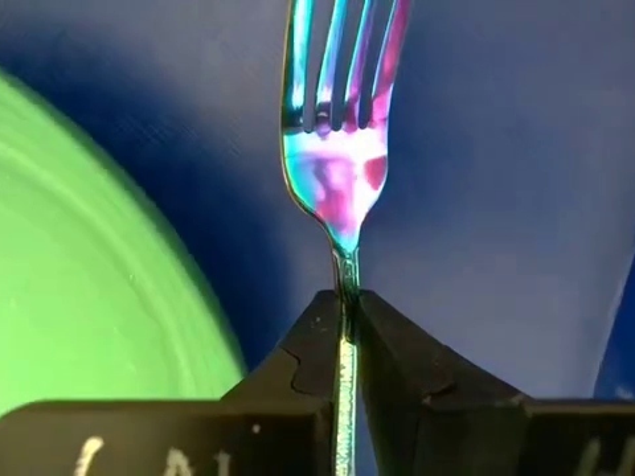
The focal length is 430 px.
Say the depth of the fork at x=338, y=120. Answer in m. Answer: 0.098 meters
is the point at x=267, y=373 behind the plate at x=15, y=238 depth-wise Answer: no
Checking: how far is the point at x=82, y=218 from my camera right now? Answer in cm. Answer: 14.3 centimeters
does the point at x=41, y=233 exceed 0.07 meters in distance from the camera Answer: yes
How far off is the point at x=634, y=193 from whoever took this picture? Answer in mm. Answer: 119 millimeters
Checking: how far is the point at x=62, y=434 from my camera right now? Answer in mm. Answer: 35 millimeters
